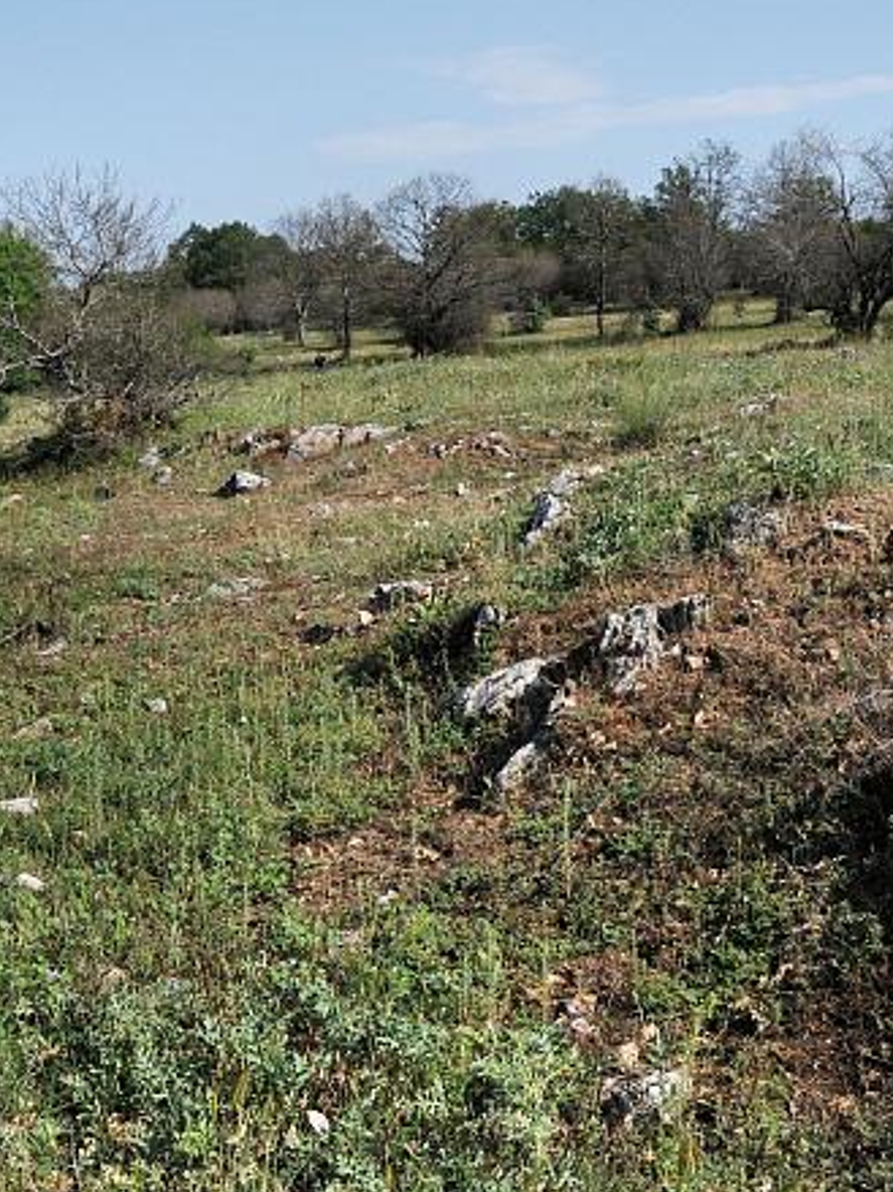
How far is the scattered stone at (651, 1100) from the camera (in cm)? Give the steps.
Edges: (600, 1102), (691, 1090)
True span ≈ 36.2 cm
Apparent span = √((691 − 600)² + (1102 − 1090)²) = 92 px
Focal length ≈ 1270 px
Depth = focal length × true span / apparent span = 1270 × 36.2 / 92 = 499.7 cm
